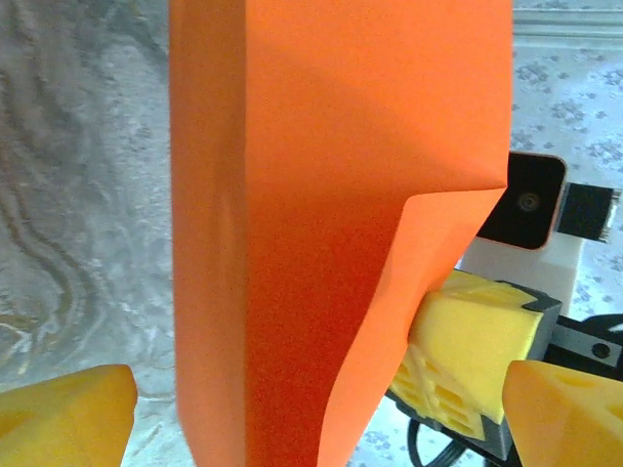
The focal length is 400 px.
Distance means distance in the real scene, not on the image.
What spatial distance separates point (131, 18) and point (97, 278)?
0.385 ft

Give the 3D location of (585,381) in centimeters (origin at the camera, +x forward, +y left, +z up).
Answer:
(7.6, -5.3, -2.8)

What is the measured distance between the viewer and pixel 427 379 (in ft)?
0.404

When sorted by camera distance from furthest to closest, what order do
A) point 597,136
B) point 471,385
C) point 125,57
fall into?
point 597,136 → point 125,57 → point 471,385

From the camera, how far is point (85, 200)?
172 mm

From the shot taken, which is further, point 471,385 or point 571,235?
point 571,235

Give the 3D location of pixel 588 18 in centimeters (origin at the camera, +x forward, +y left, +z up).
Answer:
(58.9, -41.0, 31.8)

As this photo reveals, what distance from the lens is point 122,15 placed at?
170mm

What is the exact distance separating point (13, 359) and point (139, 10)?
156 mm

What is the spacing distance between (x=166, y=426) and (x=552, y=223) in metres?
0.254

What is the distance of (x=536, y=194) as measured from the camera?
17.2 centimetres

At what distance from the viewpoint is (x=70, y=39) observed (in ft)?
0.496

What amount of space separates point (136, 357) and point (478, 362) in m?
0.184

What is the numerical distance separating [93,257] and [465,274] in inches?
6.34

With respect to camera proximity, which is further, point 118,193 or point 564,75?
point 564,75

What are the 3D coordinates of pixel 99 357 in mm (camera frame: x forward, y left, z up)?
(196, 104, -61)

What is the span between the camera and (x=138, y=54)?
0.183 metres

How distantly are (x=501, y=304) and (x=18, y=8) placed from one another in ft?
0.597

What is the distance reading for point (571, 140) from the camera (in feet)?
2.067

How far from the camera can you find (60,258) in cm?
16.6

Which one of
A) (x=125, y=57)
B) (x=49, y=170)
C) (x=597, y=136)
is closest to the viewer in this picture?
(x=49, y=170)

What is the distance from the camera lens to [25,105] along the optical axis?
5.54 inches

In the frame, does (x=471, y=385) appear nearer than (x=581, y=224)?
Yes
